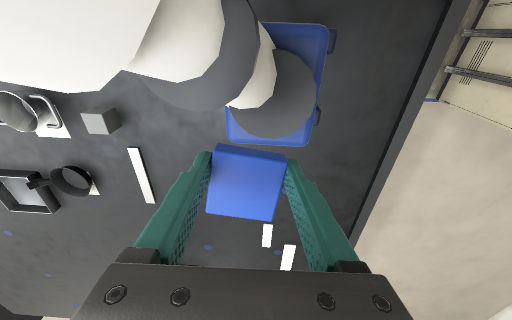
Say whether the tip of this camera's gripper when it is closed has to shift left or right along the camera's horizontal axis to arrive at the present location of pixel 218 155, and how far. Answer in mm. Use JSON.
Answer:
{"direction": "left", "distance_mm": 20}

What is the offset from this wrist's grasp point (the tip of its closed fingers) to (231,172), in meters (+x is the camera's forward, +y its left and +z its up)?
(-0.017, 0.012, -0.006)

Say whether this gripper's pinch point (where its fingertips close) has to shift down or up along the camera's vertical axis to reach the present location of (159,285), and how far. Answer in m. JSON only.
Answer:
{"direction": "down", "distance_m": 0.029}

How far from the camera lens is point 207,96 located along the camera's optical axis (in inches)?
7.21

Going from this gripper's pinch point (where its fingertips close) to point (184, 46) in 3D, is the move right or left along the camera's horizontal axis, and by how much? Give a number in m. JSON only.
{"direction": "left", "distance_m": 0.041}

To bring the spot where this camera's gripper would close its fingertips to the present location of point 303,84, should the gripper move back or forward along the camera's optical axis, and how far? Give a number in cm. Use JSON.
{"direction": "forward", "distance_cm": 7.3}

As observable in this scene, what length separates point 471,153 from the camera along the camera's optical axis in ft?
4.427

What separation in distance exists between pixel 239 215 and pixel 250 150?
0.178 feet

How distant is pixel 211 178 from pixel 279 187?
0.052 metres

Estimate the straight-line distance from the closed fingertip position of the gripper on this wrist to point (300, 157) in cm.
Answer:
38.8

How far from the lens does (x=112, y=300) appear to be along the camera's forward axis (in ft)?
0.155

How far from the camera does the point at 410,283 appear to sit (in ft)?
7.234

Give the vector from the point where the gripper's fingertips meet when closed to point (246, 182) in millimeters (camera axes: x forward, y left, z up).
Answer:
(-14, 1, -14)

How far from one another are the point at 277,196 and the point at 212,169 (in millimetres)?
55

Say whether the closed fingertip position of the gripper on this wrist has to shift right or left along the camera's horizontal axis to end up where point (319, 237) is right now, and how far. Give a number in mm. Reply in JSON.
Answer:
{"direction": "right", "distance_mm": 34}

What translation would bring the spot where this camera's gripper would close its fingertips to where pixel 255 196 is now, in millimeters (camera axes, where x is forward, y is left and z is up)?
(-8, -6, -25)

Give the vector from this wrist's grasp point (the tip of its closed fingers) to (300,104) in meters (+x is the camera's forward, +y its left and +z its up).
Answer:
(0.086, -0.062, 0.073)

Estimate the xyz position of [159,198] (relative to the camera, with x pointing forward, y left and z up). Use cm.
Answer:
(64.6, 30.5, -12.2)

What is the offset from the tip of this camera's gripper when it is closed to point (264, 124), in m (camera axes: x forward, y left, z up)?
(0.103, -0.018, 0.051)

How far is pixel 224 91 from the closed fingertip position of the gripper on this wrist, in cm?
6.8
